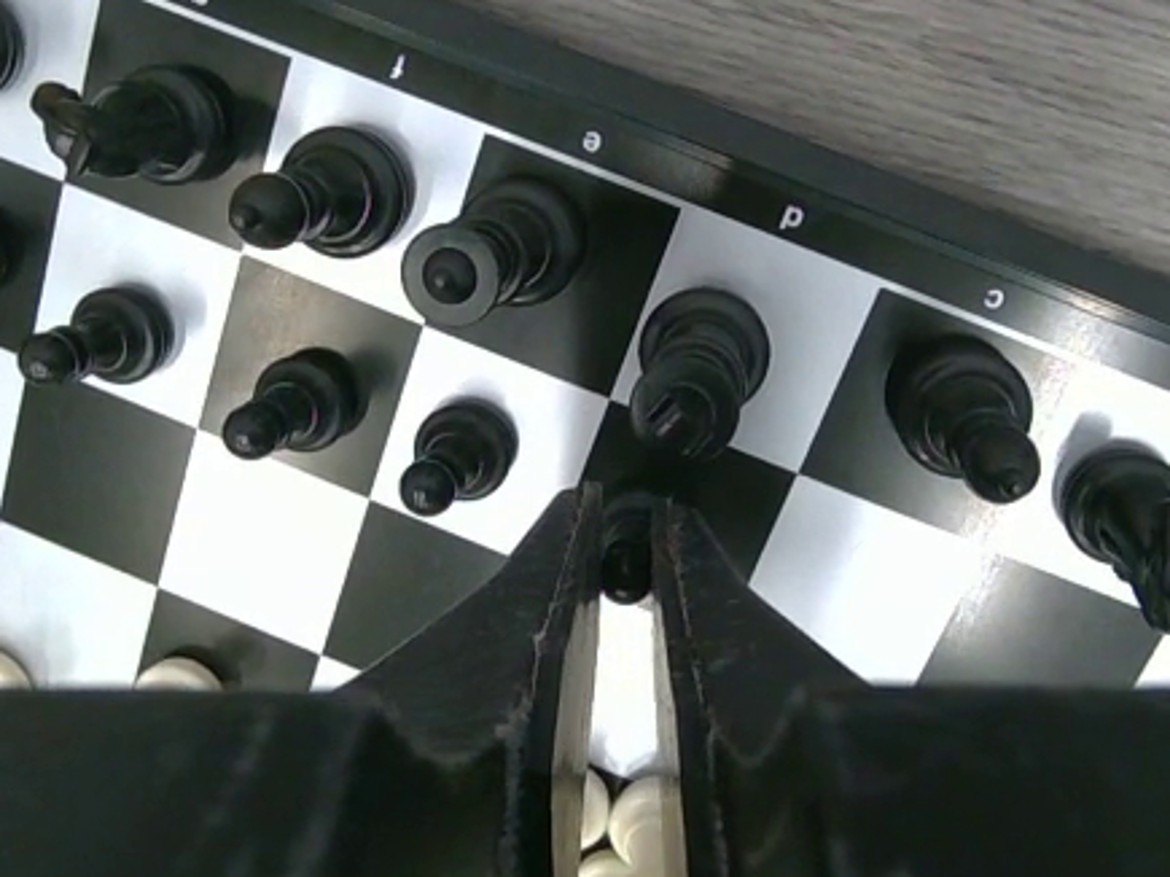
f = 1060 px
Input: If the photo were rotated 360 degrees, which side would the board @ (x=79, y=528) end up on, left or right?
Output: Left
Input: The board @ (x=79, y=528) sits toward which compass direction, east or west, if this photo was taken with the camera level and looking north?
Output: West
